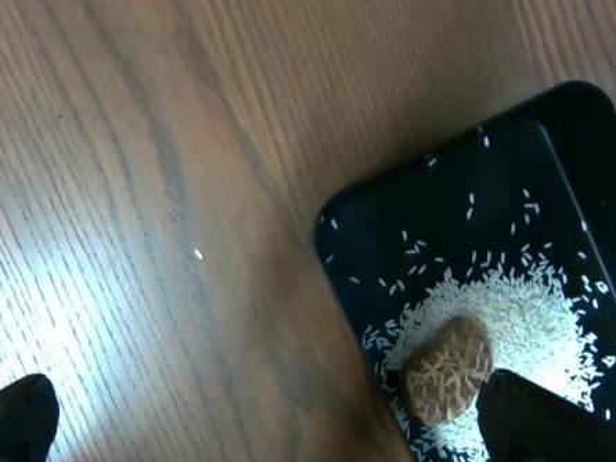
Need depth of the spot at pixel (184, 191) from the camera. A rough figure will do. Don't use digits.

twenty-five centimetres

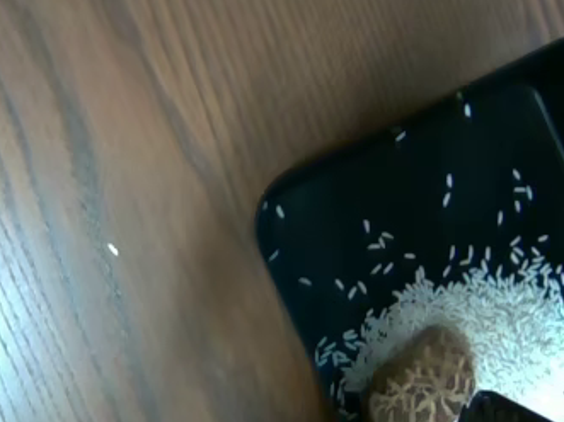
Need depth of the spot at pixel (558, 388) from the camera. A rough figure will do. Don't use digits.

thirty-one centimetres

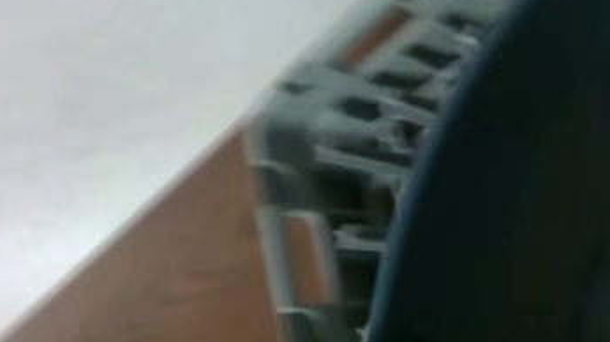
Need depth of the spot at pixel (138, 2) from the camera. A rough figure will do. Don't use digits.

forty-two centimetres

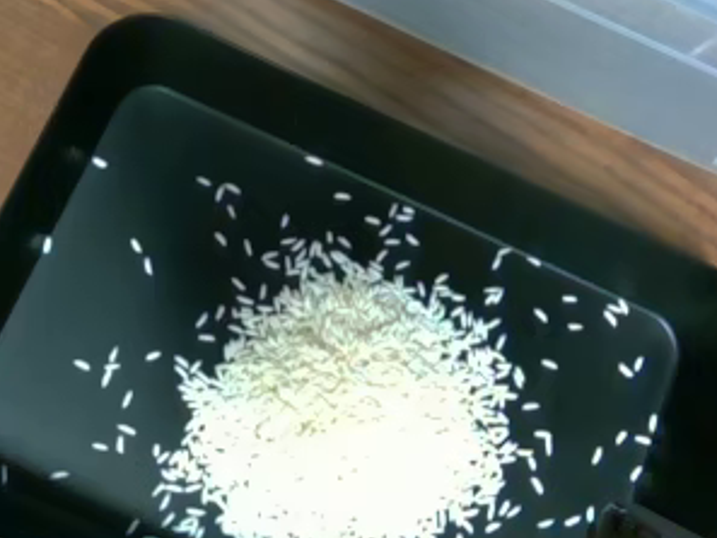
Need depth of the spot at pixel (491, 445) from the camera. A rough figure will do. Don't use digits.

thirty-one centimetres

